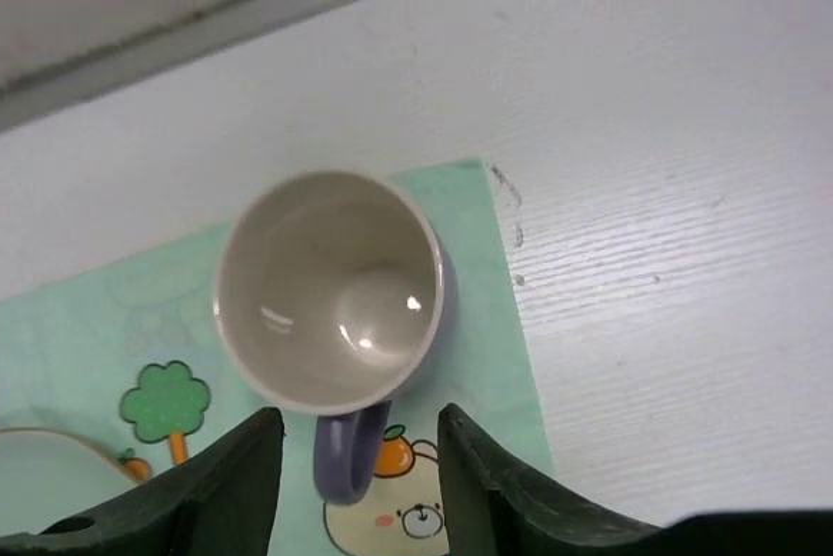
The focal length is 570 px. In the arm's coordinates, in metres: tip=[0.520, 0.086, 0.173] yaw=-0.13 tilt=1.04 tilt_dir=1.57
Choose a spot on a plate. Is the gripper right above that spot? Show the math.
Plate: at (19, 479)
Where the gripper would land: (431, 425)
Error right in the image ≈ -0.235 m
Error up in the image ≈ -0.027 m
Image right, in the arm's axes = (cos(yaw), sin(yaw)) = (cos(-0.13), sin(-0.13)) = (0.992, -0.130)
Image up, in the arm's axes = (-sin(yaw), cos(yaw)) = (0.130, 0.992)
Move = error right × image right + error up × image up = -0.235 × (0.992, -0.130) + (-0.027) × (0.130, 0.992) = (-0.237, 0.004) m
Goal = tip + move = (0.520, 0.086) + (-0.237, 0.004) = (0.283, 0.090) m
Distance to move = √((-0.237)² + 0.004²) = 0.237 m
Lined up (within 0.02 m)? 0.237 ≥ 0.02, so no
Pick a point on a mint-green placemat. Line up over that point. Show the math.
Mint-green placemat: at (72, 343)
Where the gripper would land: (431, 425)
Error right in the image ≈ -0.205 m
Error up in the image ≈ 0.050 m
Image right, in the arm's axes = (cos(yaw), sin(yaw)) = (cos(-0.13), sin(-0.13)) = (0.992, -0.130)
Image up, in the arm's axes = (-sin(yaw), cos(yaw)) = (0.130, 0.992)
Move = error right × image right + error up × image up = -0.205 × (0.992, -0.130) + 0.050 × (0.130, 0.992) = (-0.197, 0.076) m
Goal = tip + move = (0.520, 0.086) + (-0.197, 0.076) = (0.323, 0.162) m
Distance to move = √((-0.197)² + 0.076²) = 0.211 m
Already lined up (within 0.02 m)? 0.211 ≥ 0.02, so no
